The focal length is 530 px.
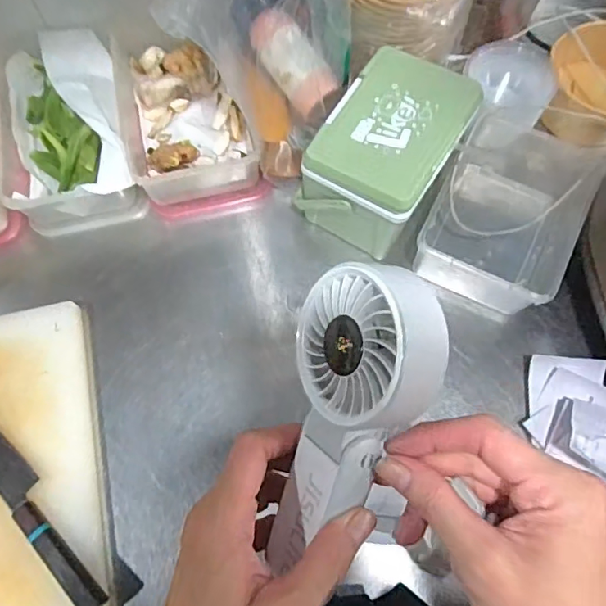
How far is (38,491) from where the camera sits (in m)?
0.567

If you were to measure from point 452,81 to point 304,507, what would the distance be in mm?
491

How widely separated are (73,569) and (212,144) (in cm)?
53.2

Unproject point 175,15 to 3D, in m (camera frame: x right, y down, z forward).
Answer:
(-0.117, -0.263, 0.489)

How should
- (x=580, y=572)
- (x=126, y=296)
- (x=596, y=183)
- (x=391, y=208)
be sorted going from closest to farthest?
1. (x=580, y=572)
2. (x=391, y=208)
3. (x=596, y=183)
4. (x=126, y=296)

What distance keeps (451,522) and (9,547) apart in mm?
500

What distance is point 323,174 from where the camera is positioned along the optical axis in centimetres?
56.2

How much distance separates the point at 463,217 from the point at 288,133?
24.3 cm

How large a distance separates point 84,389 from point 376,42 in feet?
1.754

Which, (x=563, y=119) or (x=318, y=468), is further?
(x=563, y=119)

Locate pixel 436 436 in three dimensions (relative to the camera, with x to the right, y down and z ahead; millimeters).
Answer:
(66, 66, 268)

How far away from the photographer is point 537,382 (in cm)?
61.4

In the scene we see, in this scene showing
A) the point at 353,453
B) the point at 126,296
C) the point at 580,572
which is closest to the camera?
the point at 580,572

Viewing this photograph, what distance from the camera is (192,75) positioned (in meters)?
0.710

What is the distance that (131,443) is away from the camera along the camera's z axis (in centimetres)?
61.2

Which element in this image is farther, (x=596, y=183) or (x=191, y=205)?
(x=191, y=205)

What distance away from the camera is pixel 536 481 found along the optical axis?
239 millimetres

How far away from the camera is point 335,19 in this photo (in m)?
0.543

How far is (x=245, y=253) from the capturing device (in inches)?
26.48

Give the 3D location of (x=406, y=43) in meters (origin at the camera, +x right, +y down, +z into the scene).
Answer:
(0.120, -0.303, 0.644)

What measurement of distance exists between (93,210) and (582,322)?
0.619 m

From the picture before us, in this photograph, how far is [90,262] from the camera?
2.226ft

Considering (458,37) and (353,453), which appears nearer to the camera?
(353,453)
